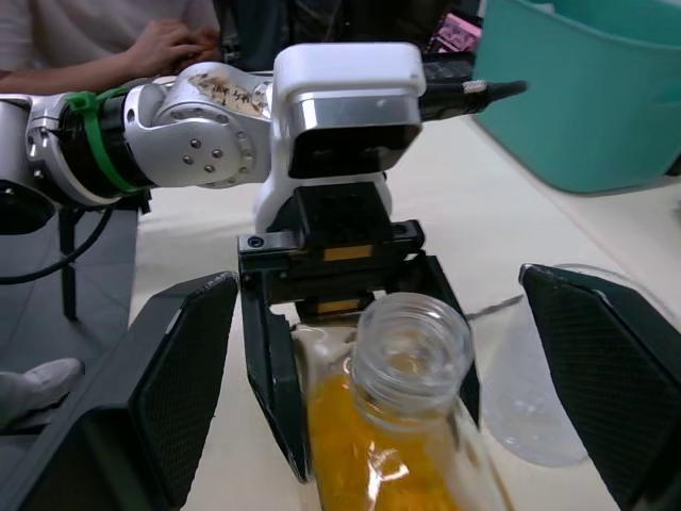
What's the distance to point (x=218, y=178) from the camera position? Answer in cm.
It's roughly 23.3 centimetres from the lens.
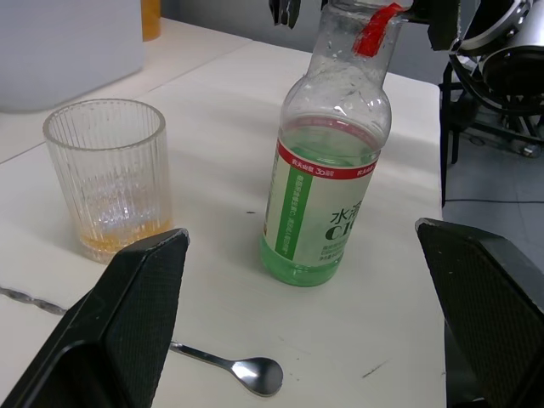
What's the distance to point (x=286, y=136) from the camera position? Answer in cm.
It's roughly 19.1 centimetres from the lens.
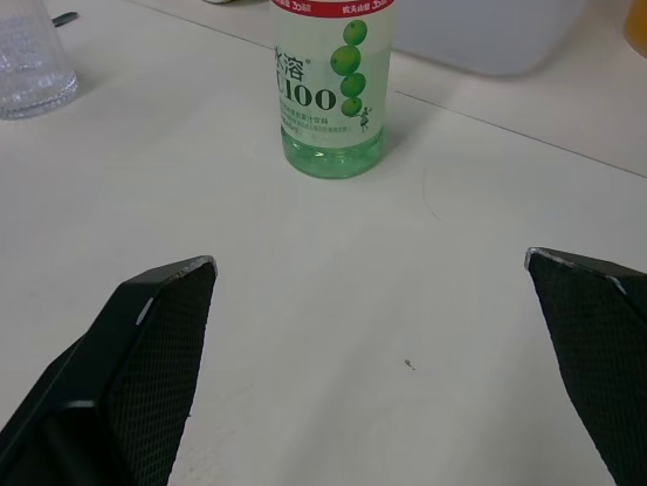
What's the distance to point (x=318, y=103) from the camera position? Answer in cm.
It's roughly 23.1 centimetres from the lens.
